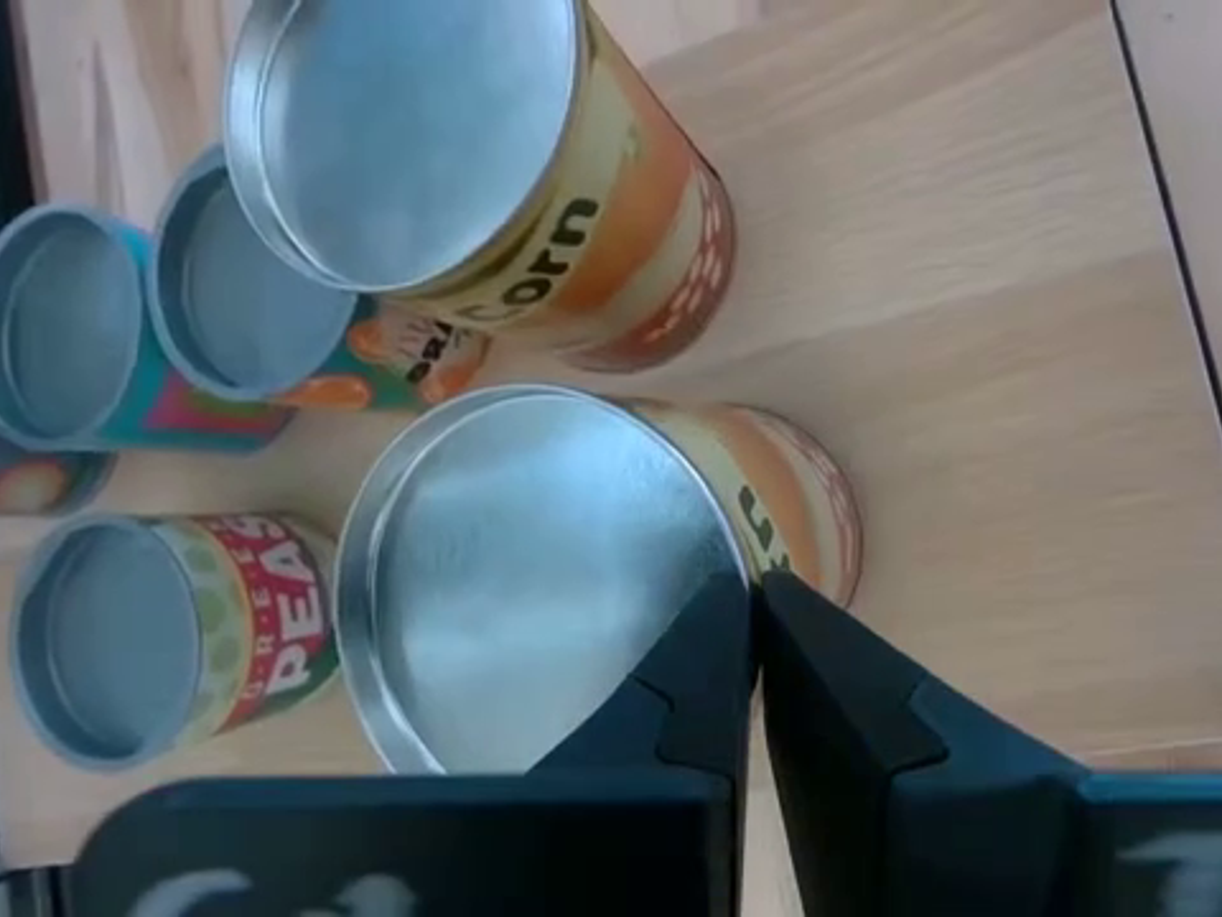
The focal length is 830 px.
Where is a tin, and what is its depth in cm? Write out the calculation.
Position in the image: (171, 627)
Edges: (175, 518), (175, 747)
Apparent size = 747 - 518 = 229 px
True size ≈ 5.6 cm
Depth = focal length · true size / apparent size = 830 · 5.6 / 229 = 20.3 cm
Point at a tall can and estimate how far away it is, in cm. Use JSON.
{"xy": [472, 174], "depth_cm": 12.7}
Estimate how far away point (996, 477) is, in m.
0.20
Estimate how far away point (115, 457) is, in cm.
27.7
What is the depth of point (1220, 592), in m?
0.18
